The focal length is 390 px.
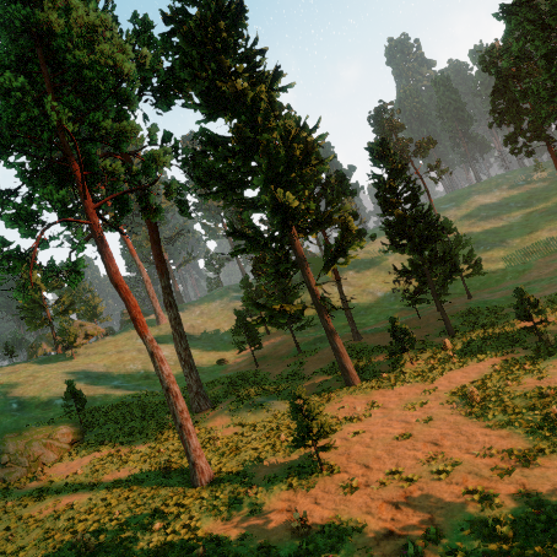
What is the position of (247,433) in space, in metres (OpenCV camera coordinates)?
(-1.86, 8.93, 22.51)

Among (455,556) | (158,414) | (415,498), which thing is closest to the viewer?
(455,556)

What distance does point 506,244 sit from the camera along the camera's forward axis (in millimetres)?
54185

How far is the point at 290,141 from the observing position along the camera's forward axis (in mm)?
24403

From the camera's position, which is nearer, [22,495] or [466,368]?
[22,495]

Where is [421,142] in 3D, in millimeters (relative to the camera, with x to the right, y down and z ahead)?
(21756, -20785, 61329)

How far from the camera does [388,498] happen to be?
13.6 m

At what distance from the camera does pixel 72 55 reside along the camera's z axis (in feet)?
67.0

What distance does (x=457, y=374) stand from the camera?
78.5 ft

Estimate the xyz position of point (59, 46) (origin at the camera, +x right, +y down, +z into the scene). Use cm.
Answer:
(-1078, -1140, 1879)

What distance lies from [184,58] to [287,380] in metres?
24.8

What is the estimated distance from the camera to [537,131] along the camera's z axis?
4239 cm

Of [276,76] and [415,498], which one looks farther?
[276,76]

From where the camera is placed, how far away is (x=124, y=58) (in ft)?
61.4

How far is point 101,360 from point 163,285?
26.4 m

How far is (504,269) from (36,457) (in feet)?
163

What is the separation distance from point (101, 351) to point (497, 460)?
51.7 meters

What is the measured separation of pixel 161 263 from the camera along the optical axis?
29769 millimetres

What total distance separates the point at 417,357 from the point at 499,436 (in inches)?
497

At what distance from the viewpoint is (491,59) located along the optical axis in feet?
149

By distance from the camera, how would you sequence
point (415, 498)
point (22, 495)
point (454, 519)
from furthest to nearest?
point (22, 495) > point (415, 498) > point (454, 519)

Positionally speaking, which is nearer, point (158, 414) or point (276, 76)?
point (276, 76)

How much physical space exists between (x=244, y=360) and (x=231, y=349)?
27.1 ft
